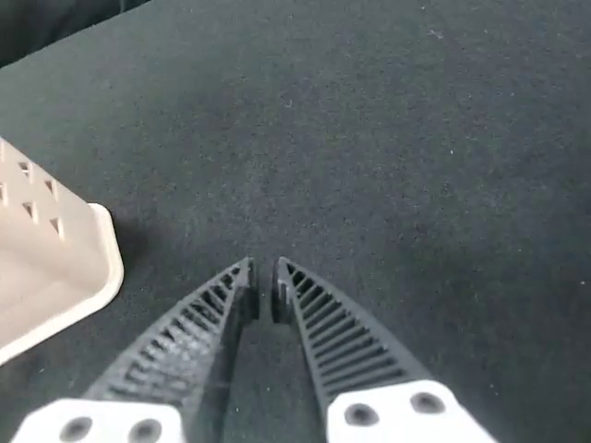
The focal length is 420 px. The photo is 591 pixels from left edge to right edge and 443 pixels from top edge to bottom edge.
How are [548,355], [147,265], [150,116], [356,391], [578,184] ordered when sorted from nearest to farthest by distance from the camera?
[356,391]
[548,355]
[578,184]
[147,265]
[150,116]

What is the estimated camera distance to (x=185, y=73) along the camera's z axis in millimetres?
282

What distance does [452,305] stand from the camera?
0.566 feet

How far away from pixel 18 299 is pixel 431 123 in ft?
0.698

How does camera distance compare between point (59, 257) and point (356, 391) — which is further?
point (59, 257)

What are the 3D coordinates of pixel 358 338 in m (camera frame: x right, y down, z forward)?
(0.016, 0.028, 0.096)

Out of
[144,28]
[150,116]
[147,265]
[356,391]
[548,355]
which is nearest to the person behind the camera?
[356,391]

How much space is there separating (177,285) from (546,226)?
170 millimetres

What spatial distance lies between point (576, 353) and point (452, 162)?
94 millimetres

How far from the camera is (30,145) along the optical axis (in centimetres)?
29.0

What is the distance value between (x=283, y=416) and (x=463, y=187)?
5.03 inches

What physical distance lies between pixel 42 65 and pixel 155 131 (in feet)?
0.476

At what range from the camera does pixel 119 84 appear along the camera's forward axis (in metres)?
0.295

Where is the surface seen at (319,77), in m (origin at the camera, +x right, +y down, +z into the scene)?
(0.017, -0.081, 0.249)

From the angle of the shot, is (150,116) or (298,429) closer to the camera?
(298,429)

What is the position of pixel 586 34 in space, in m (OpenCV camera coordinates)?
(0.152, -0.093, 0.214)

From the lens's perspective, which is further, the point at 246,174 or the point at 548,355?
the point at 246,174

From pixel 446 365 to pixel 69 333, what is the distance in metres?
0.180

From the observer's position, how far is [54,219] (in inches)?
7.52

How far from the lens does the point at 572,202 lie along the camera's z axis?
0.585 feet

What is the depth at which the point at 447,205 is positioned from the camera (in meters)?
0.192

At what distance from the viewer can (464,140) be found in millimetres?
205

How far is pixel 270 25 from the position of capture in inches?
11.10
